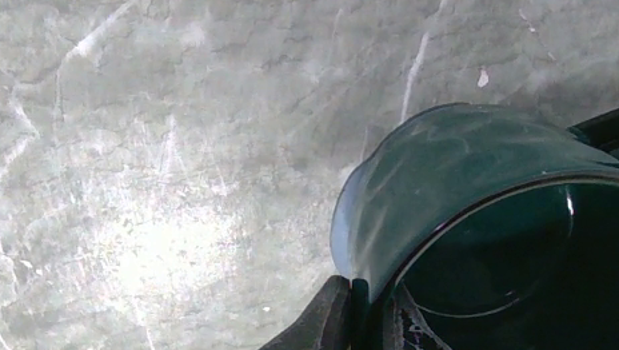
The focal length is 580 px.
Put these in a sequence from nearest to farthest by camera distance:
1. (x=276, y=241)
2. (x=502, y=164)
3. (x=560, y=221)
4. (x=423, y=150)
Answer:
(x=502, y=164) → (x=423, y=150) → (x=560, y=221) → (x=276, y=241)

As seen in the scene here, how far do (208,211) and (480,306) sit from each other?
0.098 metres

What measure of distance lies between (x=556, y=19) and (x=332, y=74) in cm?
7.6

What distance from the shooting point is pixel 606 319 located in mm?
155

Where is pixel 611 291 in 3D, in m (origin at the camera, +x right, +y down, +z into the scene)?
(0.088, 0.034, 0.156)

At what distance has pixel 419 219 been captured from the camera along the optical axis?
11.7 centimetres

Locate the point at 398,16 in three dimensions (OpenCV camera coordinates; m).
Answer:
(0.028, -0.049, 0.183)

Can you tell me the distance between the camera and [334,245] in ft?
0.659

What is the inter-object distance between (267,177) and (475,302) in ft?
0.271

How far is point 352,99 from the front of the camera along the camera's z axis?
0.625ft

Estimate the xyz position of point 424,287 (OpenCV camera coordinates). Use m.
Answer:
(0.039, 0.038, 0.188)

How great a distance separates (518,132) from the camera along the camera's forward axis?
5.46 inches

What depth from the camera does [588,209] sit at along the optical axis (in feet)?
0.558

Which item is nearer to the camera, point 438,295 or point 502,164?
point 502,164

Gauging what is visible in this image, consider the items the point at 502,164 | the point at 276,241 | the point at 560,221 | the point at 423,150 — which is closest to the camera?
the point at 502,164

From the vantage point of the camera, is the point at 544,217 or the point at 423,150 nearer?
the point at 423,150

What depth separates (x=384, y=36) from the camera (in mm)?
184

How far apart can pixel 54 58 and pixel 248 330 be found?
0.363ft

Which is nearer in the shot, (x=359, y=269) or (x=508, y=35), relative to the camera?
(x=359, y=269)

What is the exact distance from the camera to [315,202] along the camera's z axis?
201mm

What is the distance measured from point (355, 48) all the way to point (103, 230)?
0.103 metres

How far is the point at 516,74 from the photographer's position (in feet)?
0.621

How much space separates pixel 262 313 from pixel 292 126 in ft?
0.235
